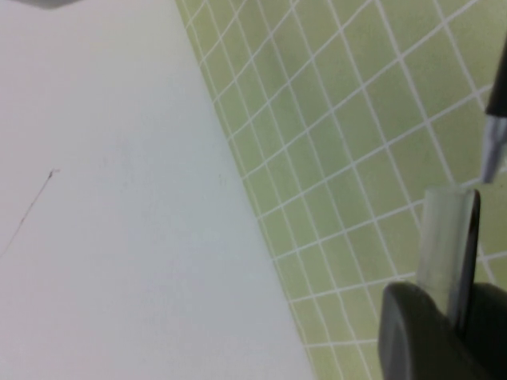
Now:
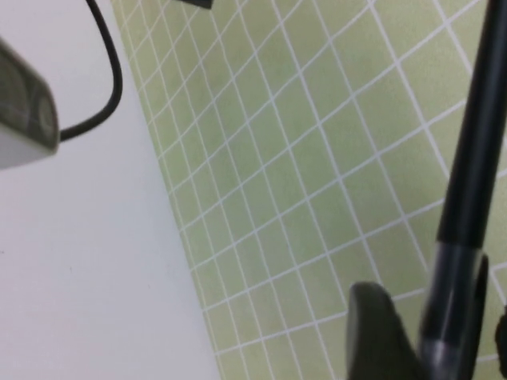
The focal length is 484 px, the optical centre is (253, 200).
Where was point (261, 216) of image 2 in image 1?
[312, 112]
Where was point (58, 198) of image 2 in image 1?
[104, 110]
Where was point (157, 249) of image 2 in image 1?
[206, 157]
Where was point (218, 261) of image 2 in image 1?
[269, 165]
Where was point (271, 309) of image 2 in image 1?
[327, 208]
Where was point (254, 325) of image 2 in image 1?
[310, 226]
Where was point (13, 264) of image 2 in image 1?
[69, 177]
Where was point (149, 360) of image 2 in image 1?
[209, 264]
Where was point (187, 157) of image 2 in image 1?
[229, 57]
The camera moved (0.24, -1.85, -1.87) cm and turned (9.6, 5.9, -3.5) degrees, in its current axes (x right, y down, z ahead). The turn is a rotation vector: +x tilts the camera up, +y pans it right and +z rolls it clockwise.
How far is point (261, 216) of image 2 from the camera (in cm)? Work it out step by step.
Match in image 1: (312, 112)
Lens distortion: small
Without the rotation = (312, 112) rotated by (-9.6, -5.9, 3.5) degrees = (264, 197)
Parallax in y = 197 - 216 = -19 px
Pixels from centre = 197 - 200 = -3 px
Depth = (focal length * move down - pixels from centre * move ahead) / parallax = (484 * (-1.85) - (-3) * (-1.87)) / (-19) = (-895.4 - 5.61) / (-19) = -901.01 / (-19) = 47.4 cm
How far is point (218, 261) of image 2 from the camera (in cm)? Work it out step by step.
Match in image 1: (269, 165)
Lens distortion: small
Without the rotation = (269, 165) rotated by (-9.6, -5.9, 3.5) degrees = (219, 246)
Parallax in y = 246 - 261 = -15 px
Pixels from centre = 246 - 200 = 46 px
Depth = (focal length * move down - pixels from centre * move ahead) / parallax = (484 * (-1.85) - 46 * (-1.87)) / (-15) = (-895.4 - (-86.02)) / (-15) = -809.38 / (-15) = 54.0 cm
